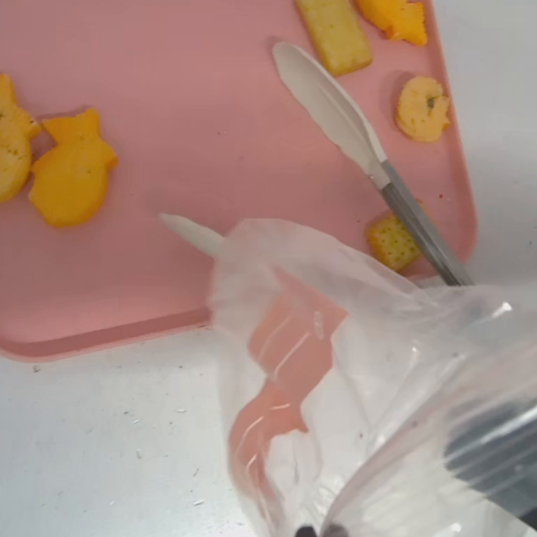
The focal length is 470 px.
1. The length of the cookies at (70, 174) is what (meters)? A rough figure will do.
approximately 0.06 m
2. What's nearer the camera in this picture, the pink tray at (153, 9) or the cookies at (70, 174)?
the cookies
